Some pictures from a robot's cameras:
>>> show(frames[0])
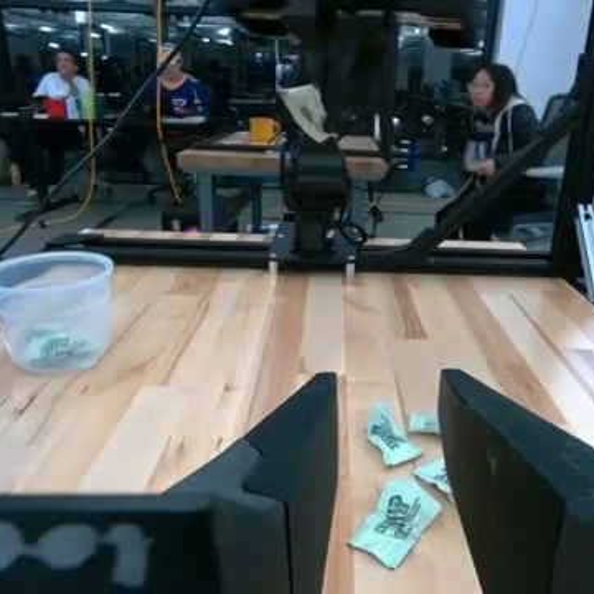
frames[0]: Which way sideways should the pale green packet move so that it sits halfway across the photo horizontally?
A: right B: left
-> B: left
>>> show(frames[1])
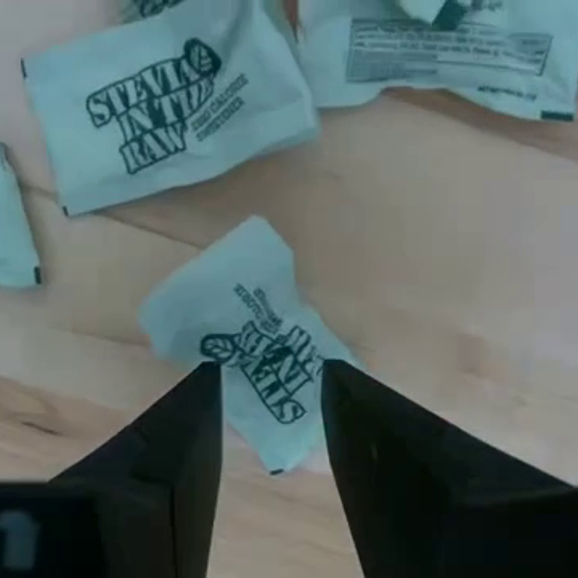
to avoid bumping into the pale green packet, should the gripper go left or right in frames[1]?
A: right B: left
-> A: right
